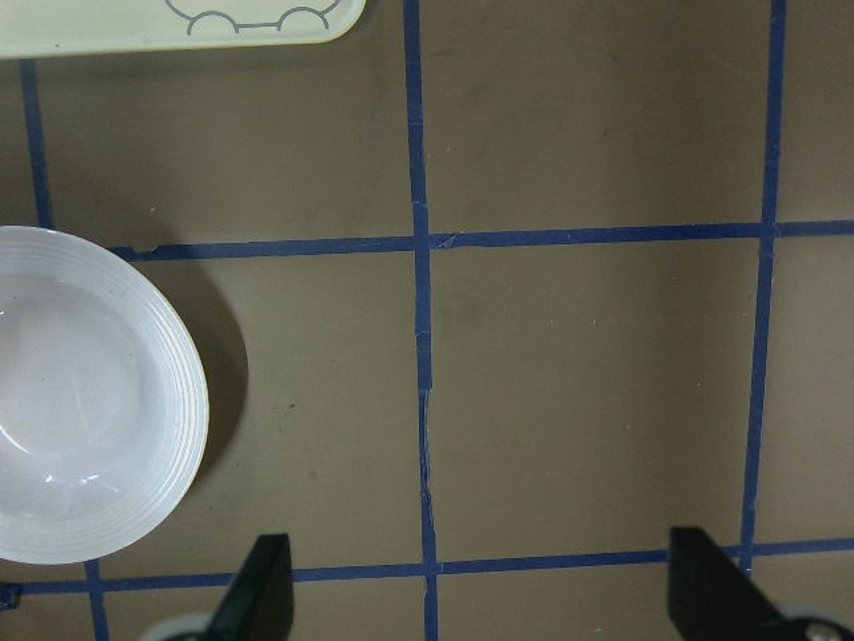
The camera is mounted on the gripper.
Operator: Is the plate located at (x=104, y=390) left or right of the robot hand?
Robot: left
Operator: In the direction the fingers point, how far is the plate located at (x=104, y=390) ahead of the jaws? In millimetres, please.
Robot: 259 millimetres
